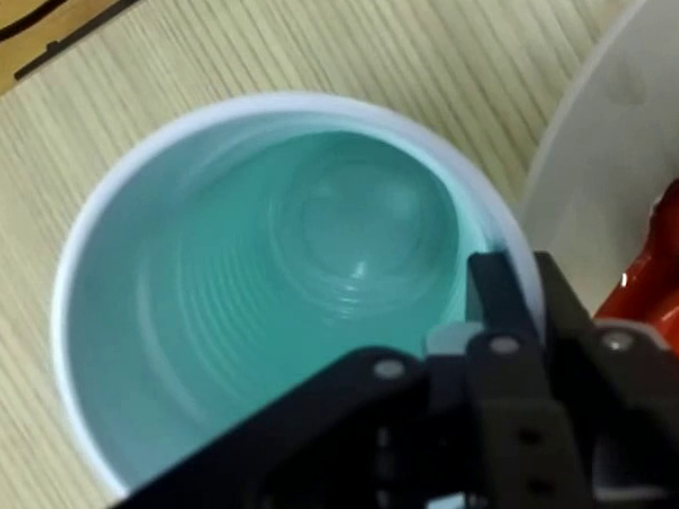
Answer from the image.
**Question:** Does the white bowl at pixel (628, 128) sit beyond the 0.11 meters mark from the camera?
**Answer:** yes

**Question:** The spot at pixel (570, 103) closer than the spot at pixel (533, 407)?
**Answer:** no

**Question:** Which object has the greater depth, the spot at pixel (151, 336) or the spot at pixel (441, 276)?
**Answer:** the spot at pixel (441, 276)

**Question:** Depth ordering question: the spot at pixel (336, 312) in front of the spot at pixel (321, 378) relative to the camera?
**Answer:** no

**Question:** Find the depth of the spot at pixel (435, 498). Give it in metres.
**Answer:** 0.129 meters

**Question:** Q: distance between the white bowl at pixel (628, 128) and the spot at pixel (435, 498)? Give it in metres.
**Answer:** 0.156 meters

